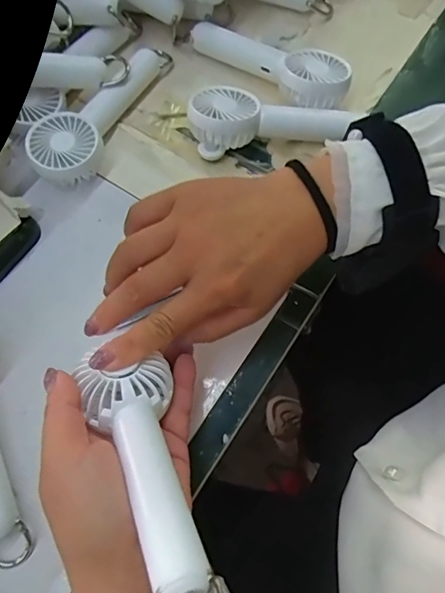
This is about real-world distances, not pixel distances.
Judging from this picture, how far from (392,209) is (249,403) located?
0.518ft

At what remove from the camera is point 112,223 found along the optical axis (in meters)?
0.381

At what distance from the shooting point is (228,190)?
269 millimetres

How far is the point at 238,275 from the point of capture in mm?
256

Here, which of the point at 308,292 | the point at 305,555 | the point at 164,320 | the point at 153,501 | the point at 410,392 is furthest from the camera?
the point at 410,392

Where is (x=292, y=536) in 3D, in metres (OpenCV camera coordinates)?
(0.073, 0.249, 0.485)

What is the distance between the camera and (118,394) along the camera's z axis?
0.253 metres

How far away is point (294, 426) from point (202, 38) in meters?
0.614

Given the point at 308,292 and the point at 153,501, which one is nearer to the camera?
the point at 153,501

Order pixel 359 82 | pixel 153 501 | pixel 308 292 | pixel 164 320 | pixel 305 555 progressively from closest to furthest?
pixel 153 501 < pixel 164 320 < pixel 308 292 < pixel 359 82 < pixel 305 555

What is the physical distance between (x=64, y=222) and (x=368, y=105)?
280 mm

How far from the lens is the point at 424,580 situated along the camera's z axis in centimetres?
20.8

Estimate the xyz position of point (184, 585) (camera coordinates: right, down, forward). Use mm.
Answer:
(-15, 115, 186)

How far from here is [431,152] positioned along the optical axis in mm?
261

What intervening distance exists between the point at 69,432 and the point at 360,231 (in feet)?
0.636

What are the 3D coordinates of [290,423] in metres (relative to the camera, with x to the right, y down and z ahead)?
(0.120, 0.224, 0.822)

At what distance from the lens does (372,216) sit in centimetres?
27.0

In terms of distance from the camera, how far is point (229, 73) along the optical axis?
42.3cm

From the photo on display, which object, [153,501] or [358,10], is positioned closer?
[153,501]

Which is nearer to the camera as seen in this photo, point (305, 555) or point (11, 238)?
point (11, 238)

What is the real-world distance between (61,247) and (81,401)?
0.164 meters

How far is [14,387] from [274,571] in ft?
1.020

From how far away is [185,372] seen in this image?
0.293 meters
